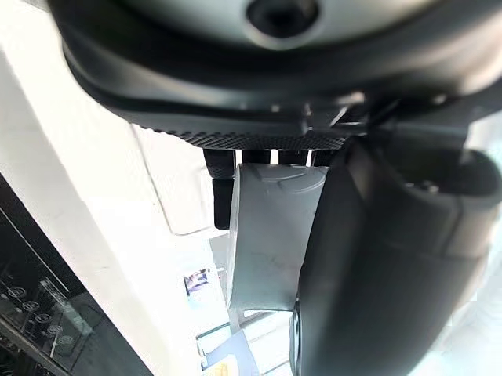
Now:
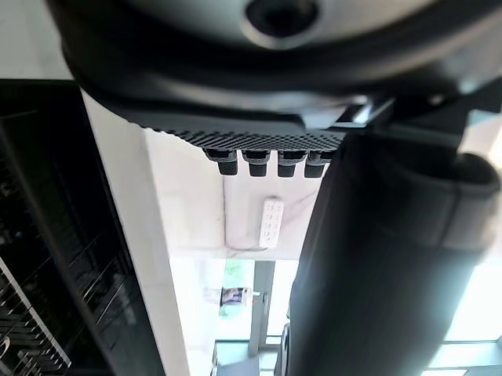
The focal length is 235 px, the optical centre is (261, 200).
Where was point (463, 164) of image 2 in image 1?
on the gripper
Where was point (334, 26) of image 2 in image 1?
on the gripper
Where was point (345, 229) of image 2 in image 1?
on the gripper
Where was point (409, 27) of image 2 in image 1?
on the gripper
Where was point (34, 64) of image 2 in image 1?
out of view
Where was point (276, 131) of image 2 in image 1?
on the gripper
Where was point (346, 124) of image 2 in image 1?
on the gripper
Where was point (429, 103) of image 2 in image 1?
on the gripper
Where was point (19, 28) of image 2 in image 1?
out of view
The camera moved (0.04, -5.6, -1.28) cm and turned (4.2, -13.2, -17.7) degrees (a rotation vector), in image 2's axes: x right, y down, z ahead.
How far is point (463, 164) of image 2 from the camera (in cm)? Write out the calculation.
Match in image 1: it moves with the camera, so can't triangulate
Depth by eye ≈ 4.6 cm
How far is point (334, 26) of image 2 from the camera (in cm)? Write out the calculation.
Match in image 1: it moves with the camera, so can't triangulate
Depth by eye ≈ 4.0 cm
